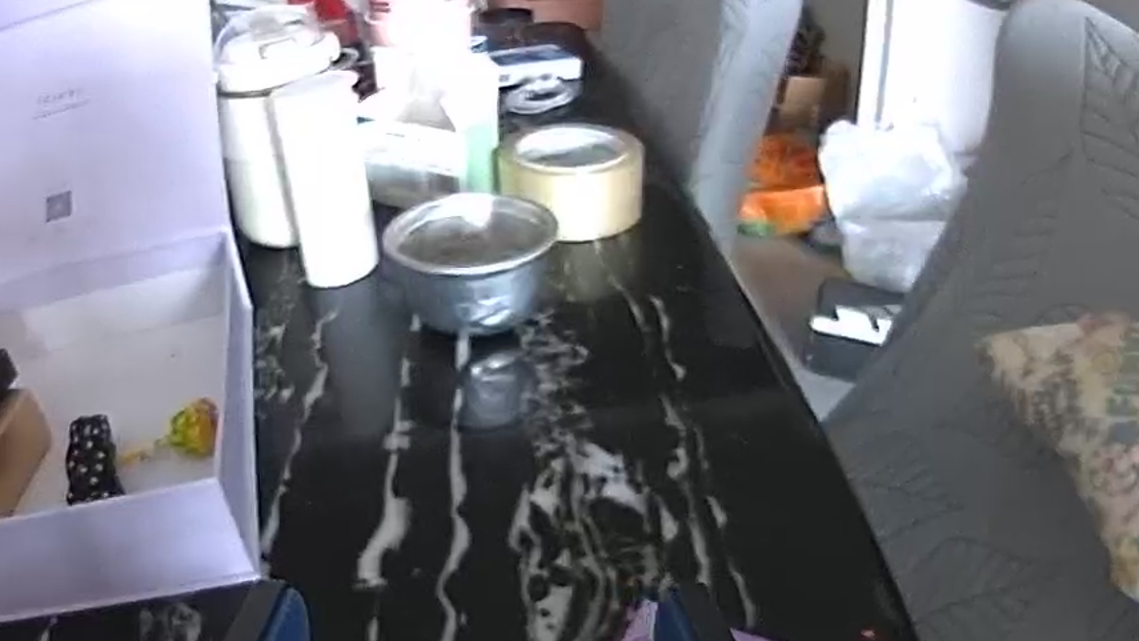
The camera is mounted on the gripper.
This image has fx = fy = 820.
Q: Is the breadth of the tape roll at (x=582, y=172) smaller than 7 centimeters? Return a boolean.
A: false
